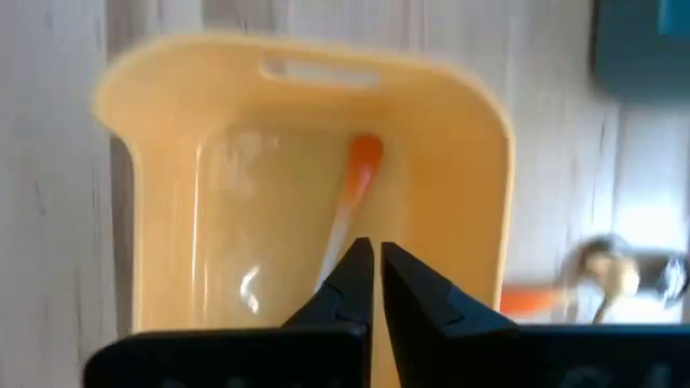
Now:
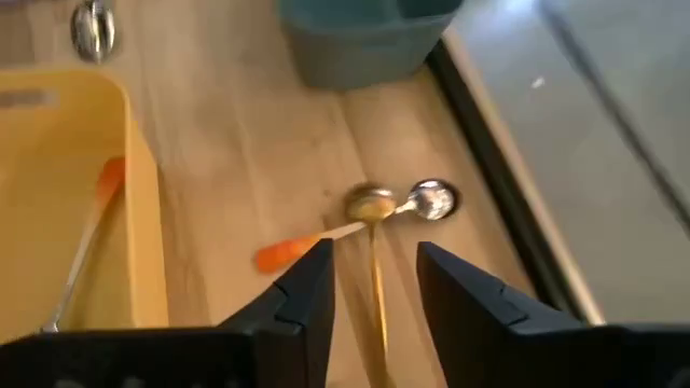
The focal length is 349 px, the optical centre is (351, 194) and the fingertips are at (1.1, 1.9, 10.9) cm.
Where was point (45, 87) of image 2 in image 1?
[377, 77]
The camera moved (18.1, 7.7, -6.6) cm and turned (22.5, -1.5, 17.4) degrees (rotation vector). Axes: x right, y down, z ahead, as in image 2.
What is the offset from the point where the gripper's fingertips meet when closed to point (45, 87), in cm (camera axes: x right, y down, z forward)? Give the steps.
In image 1: (377, 77)
Lens distortion: small
Without the rotation = (377, 77) rotated by (-22.5, 1.5, -17.4) degrees = (370, 213)
Parallax in x = 370 - 45 = 325 px
Pixels from centre = 370 - 351 = 19 px
Depth = (focal length * move right - pixels from centre * move ahead) / parallax = (349 * 18.1 - 19 * (-6.6)) / 325 = (6316.9 - (-125.4)) / 325 = 6442.3 / 325 = 19.8 cm
Right of the camera ≈ -17.7 cm
Down from the camera ≈ -6.1 cm
Offset = (right, down, depth) - fingertips = (-17.7, -6.1, 19.8) - (1.1, 1.9, 10.9) = (-18.8, -8.0, 8.9) cm
If I closed now, would that point be between the fingertips? no
